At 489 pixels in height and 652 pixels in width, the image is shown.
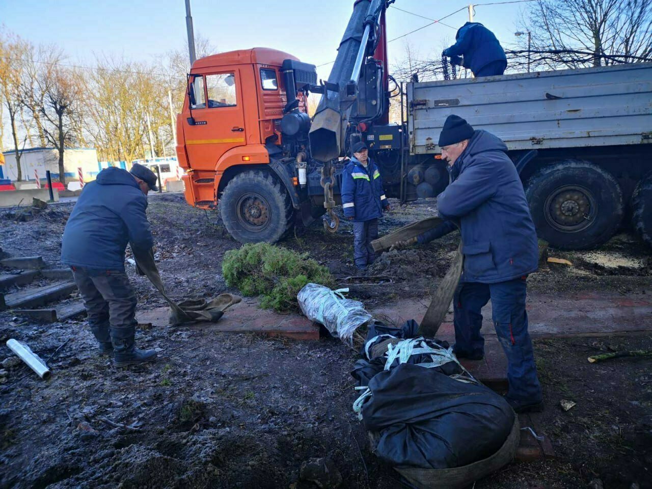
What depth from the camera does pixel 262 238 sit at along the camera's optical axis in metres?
7.77

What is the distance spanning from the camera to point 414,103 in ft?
21.6

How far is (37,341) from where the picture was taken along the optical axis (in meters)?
4.11

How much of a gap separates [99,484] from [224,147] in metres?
6.33

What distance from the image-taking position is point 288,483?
2.22 m

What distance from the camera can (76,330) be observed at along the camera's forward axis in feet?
14.6

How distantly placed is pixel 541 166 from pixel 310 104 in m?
15.2

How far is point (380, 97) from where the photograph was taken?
755 centimetres

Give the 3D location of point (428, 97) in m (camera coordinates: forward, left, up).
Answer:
(6.53, -1.52, 2.19)

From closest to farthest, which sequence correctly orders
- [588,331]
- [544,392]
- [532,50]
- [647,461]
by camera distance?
[647,461] < [544,392] < [588,331] < [532,50]

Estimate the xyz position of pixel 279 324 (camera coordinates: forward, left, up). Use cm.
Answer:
(426, 45, -78)

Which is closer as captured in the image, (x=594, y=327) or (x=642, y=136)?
(x=594, y=327)

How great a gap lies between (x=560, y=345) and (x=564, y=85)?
4.16 meters

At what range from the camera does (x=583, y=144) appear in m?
6.14

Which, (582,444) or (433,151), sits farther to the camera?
(433,151)

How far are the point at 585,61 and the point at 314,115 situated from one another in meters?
4.26

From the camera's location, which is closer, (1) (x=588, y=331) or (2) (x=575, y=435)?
(2) (x=575, y=435)

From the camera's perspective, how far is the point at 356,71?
7012 mm

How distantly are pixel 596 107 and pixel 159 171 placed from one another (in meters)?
20.0

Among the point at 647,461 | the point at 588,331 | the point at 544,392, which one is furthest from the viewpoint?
the point at 588,331

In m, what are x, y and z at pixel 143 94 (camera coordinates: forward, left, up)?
(30.95, 12.80, 10.55)

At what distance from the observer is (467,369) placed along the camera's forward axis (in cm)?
310

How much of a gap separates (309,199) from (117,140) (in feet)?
93.9
